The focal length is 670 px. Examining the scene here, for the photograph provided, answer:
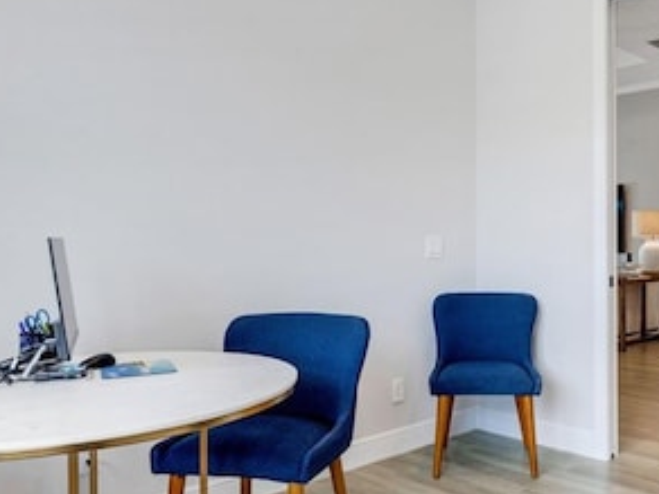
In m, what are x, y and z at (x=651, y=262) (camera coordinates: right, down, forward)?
(3.47, 0.17, 6.73)

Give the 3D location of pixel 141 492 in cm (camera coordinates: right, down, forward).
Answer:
(-68, 93, 278)

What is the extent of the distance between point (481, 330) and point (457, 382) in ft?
1.44

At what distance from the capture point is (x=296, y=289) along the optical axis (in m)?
3.17

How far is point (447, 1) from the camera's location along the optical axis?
3700 mm

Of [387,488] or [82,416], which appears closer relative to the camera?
[82,416]

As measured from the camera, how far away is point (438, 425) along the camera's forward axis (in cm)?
320

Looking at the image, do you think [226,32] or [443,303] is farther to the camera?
[443,303]

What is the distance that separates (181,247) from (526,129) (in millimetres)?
1887

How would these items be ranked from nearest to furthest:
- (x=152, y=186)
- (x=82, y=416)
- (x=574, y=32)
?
1. (x=82, y=416)
2. (x=152, y=186)
3. (x=574, y=32)

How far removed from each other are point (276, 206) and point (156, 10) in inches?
35.5

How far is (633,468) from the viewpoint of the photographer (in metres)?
3.01

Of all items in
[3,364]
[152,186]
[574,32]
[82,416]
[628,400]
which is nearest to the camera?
[82,416]

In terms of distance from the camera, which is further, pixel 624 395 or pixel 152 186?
pixel 624 395

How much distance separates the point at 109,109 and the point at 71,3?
375 millimetres

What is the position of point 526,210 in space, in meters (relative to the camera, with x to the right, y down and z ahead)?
(1.09, -0.20, 3.55)

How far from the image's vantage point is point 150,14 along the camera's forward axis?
2754 mm

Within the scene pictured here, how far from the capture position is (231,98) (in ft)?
9.70

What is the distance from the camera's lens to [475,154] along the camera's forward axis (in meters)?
3.83

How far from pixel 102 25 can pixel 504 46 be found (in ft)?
6.75

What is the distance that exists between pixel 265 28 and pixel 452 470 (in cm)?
221

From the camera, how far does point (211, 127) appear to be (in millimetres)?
2905

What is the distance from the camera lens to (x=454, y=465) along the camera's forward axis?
328 cm
